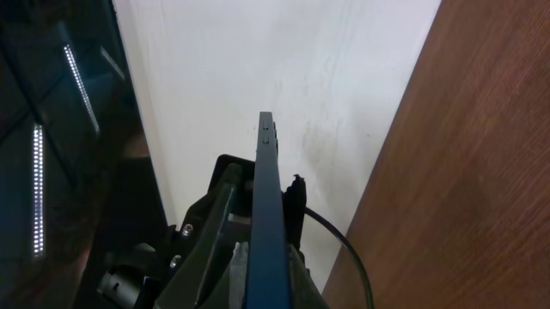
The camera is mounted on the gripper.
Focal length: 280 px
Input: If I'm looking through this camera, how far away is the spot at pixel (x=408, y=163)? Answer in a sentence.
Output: The distance from the camera to the spot at pixel (x=408, y=163) is 42.9 centimetres.
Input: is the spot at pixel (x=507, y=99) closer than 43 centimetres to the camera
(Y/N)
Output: Y
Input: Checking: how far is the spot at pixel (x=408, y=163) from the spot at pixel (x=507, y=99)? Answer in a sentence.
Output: From the spot at pixel (x=408, y=163) to the spot at pixel (x=507, y=99) it is 16.8 centimetres.
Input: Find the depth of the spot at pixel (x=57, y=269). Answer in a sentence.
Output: Relative to the camera, the spot at pixel (x=57, y=269) sits at a depth of 266.8 centimetres.
